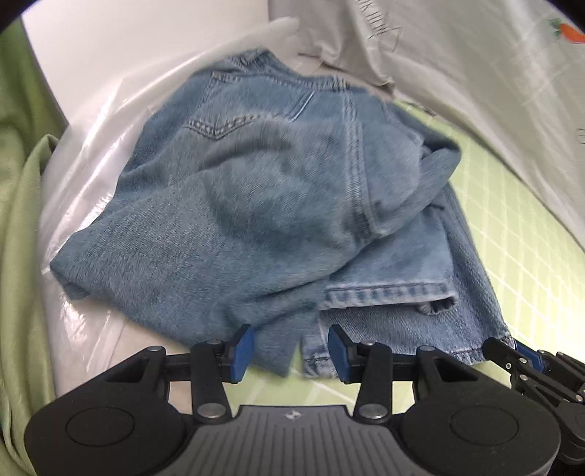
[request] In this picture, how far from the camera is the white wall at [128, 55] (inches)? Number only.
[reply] 7.5
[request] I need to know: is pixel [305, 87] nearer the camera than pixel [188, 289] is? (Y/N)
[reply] N
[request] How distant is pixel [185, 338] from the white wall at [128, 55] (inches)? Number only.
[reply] 11.7
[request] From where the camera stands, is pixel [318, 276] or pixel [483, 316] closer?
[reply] pixel [318, 276]
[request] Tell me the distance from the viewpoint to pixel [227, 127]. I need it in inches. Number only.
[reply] 7.9
